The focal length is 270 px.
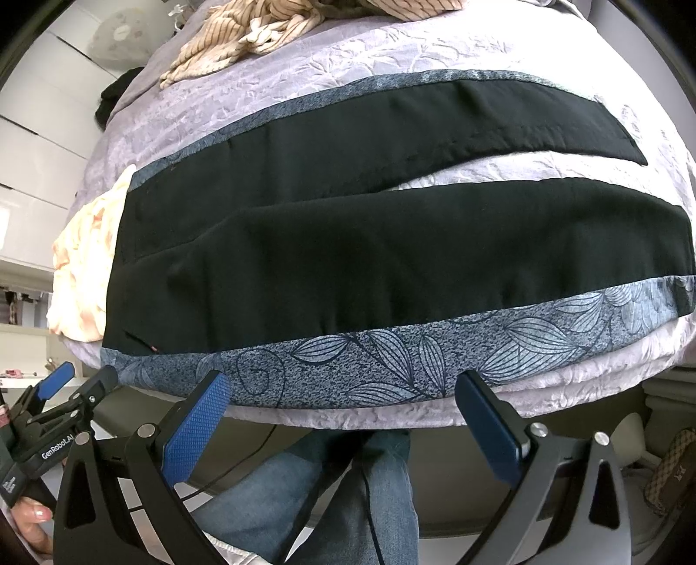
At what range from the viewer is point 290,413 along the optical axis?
24.0cm

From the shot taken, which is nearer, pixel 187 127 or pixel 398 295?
pixel 398 295

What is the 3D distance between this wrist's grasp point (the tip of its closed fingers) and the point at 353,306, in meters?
0.078

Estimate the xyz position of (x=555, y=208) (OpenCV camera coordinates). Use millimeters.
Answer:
(176, -72, 160)

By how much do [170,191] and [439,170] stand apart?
0.296 meters

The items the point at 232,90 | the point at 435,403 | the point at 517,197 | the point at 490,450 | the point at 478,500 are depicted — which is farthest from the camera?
the point at 478,500

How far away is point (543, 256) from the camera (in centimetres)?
16.6

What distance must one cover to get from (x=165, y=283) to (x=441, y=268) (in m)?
0.253

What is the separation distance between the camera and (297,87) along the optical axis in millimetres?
296

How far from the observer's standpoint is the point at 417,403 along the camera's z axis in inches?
8.45

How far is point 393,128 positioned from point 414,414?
10.67 inches

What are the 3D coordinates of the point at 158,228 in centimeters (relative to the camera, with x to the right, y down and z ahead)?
(-20.9, -7.7, 24.5)

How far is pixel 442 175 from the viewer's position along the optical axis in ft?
0.696

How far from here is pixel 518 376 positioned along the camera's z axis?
16.4cm

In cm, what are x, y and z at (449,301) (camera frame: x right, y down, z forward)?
(7.8, 0.4, 18.6)

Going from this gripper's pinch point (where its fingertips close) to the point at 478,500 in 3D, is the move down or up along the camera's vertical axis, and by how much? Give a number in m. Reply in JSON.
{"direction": "down", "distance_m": 0.681}

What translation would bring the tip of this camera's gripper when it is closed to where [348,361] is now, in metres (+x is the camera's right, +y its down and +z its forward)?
(0.003, 0.015, 0.076)

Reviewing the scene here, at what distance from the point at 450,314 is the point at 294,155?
21.3cm

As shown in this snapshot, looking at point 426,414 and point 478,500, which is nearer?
point 426,414

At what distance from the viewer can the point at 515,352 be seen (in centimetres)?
16.7

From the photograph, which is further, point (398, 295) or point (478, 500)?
point (478, 500)

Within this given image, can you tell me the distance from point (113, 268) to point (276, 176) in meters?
0.261

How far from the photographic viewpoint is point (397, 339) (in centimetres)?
19.6

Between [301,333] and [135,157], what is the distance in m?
0.570

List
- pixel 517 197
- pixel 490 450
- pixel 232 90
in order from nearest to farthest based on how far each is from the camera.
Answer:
1. pixel 490 450
2. pixel 517 197
3. pixel 232 90

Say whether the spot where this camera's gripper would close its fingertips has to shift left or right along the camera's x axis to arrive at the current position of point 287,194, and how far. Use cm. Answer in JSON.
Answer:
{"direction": "left", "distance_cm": 5.3}

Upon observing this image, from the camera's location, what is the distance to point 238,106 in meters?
0.322
